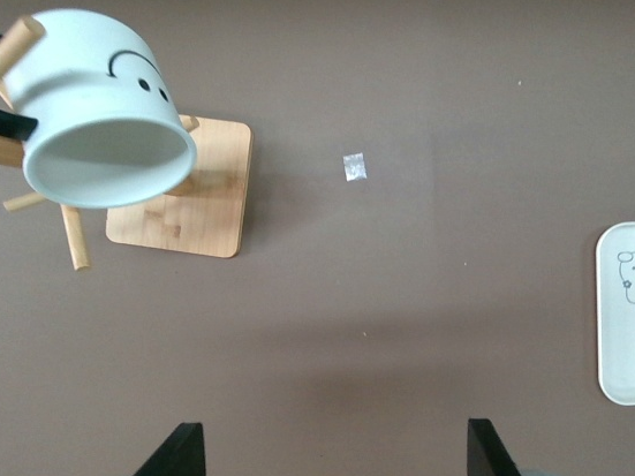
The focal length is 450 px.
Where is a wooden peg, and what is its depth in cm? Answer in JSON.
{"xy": [72, 219], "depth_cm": 30.3}
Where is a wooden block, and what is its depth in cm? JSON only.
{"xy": [197, 221], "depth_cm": 53.2}
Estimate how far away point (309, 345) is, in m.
0.544
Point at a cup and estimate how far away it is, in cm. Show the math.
Pixel: (95, 119)
Endpoints: (19, 140), (160, 75)
Span in pixels = sqrt((160 - 19)^2 + (140 - 75)^2) = 155 px
True span ≈ 8.9 cm
Depth = focal length * true span / span in pixels = 450 * 8.9 / 155 = 25.8 cm
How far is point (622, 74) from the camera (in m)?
0.515
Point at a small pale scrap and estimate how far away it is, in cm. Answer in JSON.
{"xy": [354, 164], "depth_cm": 53.0}
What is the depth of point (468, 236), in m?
0.532
